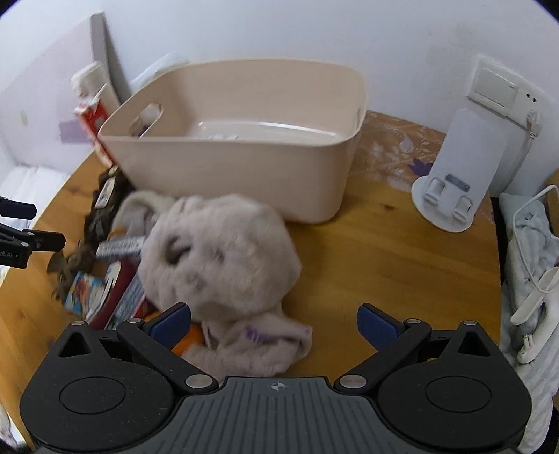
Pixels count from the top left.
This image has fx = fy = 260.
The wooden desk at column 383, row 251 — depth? Approximately 0.260 m.
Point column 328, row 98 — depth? Approximately 0.330 m.
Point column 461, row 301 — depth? Approximately 0.217 m.
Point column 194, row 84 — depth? Approximately 0.345 m.
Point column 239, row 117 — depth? Approximately 0.387 m.
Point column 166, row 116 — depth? Approximately 0.361 m.
